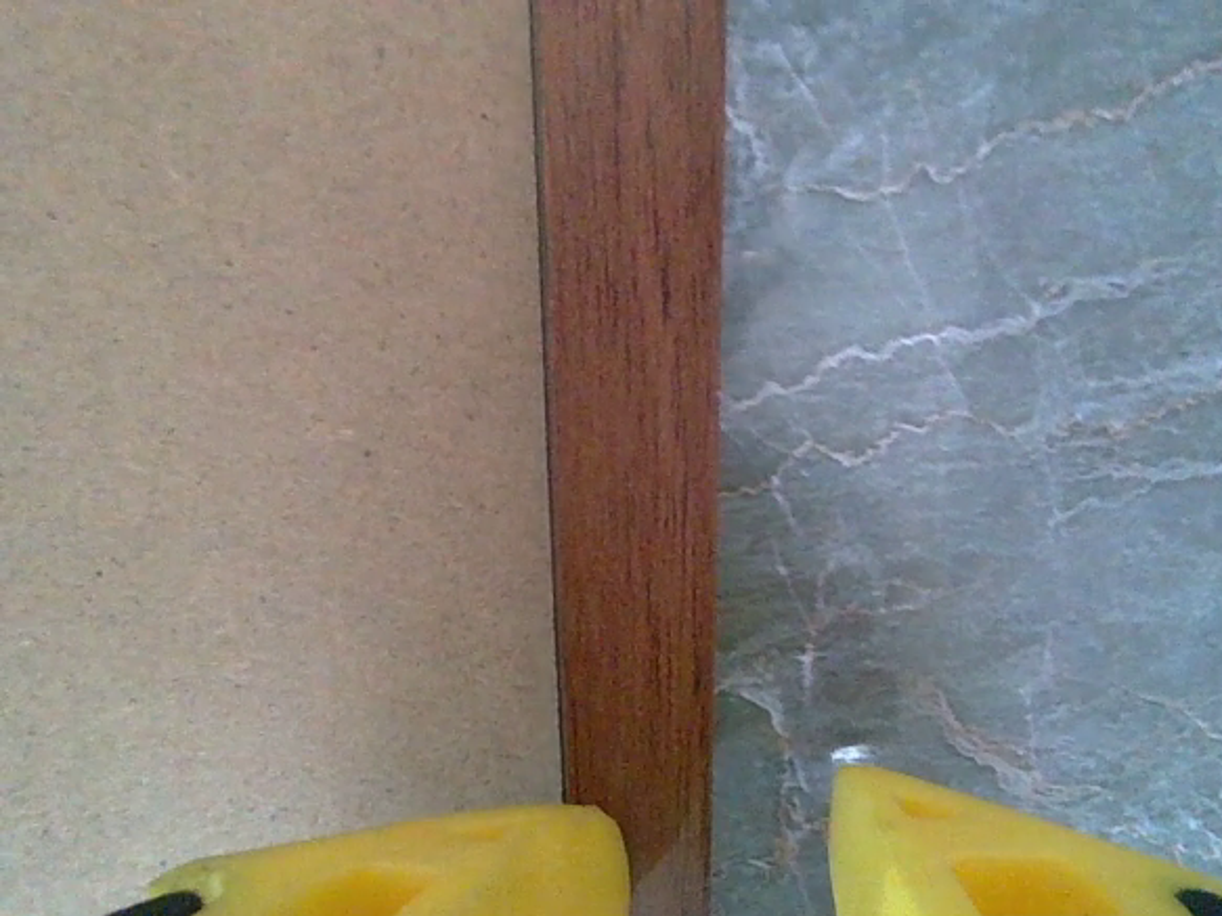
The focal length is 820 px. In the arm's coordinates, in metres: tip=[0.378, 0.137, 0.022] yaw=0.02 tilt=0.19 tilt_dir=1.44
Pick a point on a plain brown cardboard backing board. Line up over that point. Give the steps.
Plain brown cardboard backing board: pixel (277, 619)
Where the gripper would land: (682, 804)
Error right in the picture ≈ -0.045 m
Error up in the picture ≈ 0.021 m
Picture right, in the arm's axes = (cos(yaw), sin(yaw)) = (cos(0.02), sin(0.02)) = (1.000, 0.020)
Picture up, in the arm's axes = (-sin(yaw), cos(yaw)) = (-0.020, 1.000)
Move = error right · picture right + error up · picture up = -0.045 · (1.000, 0.020) + 0.021 · (-0.020, 1.000) = (-0.045, 0.020) m
Goal = tip + move = (0.378, 0.137) + (-0.045, 0.020) = (0.333, 0.157) m
Distance to move = √((-0.045)² + 0.020²) = 0.049 m
Lined up before the move (within 0.02 m)? 0.049 ≥ 0.02, so no
